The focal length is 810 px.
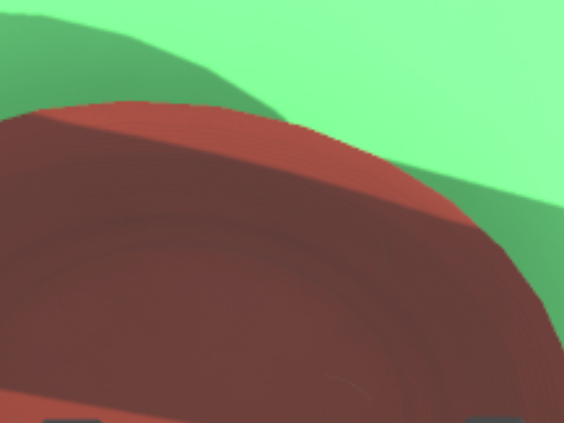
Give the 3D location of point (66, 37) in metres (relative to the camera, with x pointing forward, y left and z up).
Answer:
(0.141, 0.035, 0.029)

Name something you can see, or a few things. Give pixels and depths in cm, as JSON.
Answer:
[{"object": "plate", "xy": [211, 372], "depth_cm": 16.6}]

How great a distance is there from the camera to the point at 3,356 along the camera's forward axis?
16.7 centimetres

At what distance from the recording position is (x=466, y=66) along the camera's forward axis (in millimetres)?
138

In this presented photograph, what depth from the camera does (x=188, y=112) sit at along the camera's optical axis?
12.6cm

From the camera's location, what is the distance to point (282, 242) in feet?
0.48

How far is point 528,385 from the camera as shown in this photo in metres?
0.15

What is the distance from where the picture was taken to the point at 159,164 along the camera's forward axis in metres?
0.13

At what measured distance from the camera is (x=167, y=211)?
5.65 inches

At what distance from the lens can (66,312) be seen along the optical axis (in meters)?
0.16
